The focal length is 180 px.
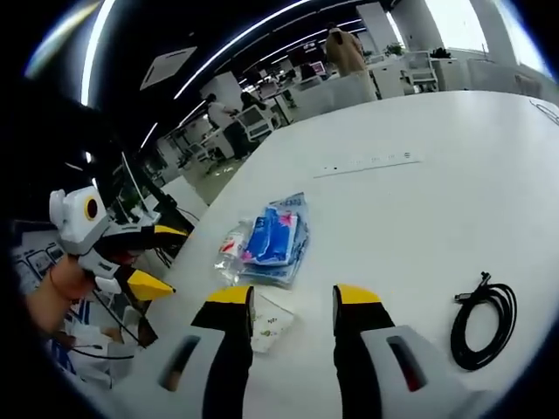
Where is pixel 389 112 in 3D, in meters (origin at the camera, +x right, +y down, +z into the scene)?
(0.407, -0.372, 0.609)

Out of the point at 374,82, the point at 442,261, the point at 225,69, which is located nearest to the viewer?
the point at 442,261

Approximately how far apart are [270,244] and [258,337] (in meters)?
0.173

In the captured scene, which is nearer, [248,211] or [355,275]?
[355,275]

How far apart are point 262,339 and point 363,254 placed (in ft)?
0.652

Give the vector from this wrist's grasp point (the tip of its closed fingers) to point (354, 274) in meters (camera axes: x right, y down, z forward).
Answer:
(0.086, 0.054, 0.125)

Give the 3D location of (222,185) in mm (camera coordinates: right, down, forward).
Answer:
(-1250, -322, 3257)

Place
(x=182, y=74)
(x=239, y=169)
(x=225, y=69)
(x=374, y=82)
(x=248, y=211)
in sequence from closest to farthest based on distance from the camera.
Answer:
(x=248, y=211)
(x=239, y=169)
(x=374, y=82)
(x=182, y=74)
(x=225, y=69)

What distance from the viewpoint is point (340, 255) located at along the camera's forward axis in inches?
11.46

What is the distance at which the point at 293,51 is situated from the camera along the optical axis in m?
2.429

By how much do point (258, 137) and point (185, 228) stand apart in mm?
2504

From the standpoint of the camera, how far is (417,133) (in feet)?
1.376

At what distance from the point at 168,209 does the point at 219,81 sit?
5.546 meters

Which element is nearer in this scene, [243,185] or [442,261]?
[442,261]

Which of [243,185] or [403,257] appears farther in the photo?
[243,185]

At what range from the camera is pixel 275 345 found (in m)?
0.216

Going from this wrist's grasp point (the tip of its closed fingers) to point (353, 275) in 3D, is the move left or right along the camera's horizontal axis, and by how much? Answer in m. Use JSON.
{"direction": "right", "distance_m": 0.085}

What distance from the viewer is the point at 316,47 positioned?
2.293 m

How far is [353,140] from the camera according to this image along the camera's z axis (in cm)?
55.3

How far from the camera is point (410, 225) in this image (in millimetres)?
258

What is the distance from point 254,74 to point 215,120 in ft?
4.022

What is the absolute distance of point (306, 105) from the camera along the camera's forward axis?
1.041m

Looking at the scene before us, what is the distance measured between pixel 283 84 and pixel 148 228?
13.269 feet

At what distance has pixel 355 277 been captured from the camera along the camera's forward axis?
24.9 cm

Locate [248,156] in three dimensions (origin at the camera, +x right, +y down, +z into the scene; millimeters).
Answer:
(-867, -973, 3738)

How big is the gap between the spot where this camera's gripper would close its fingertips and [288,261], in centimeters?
18.8

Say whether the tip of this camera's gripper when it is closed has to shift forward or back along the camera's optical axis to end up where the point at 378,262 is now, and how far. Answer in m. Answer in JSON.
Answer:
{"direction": "forward", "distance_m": 0.119}
